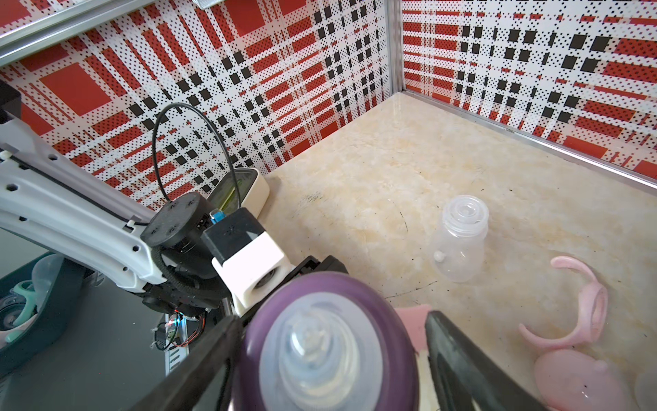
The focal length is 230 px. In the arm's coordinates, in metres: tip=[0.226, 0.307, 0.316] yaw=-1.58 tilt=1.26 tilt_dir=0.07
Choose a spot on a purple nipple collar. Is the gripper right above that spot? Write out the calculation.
Purple nipple collar: pixel (388, 320)
Going straight down, the gripper lands: below the image
Error right in the image ≈ 0.023 m
Error up in the image ≈ -0.001 m
Image right, in the arm's axes = (cos(yaw), sin(yaw)) = (cos(-1.58), sin(-1.58)) = (-0.009, -1.000)
Image up, in the arm's axes = (-sin(yaw), cos(yaw)) = (1.000, -0.009)
Move = error right × image right + error up × image up = 0.023 × (-0.009, -1.000) + (-0.001) × (1.000, -0.009) = (-0.001, -0.023) m
New position = tip + move = (0.226, 0.307) + (-0.001, -0.023) = (0.225, 0.284) m
Distance to move = √((-0.001)² + (-0.023)²) = 0.023 m
Lined up (within 0.02 m)? 0.023 ≥ 0.02, so no
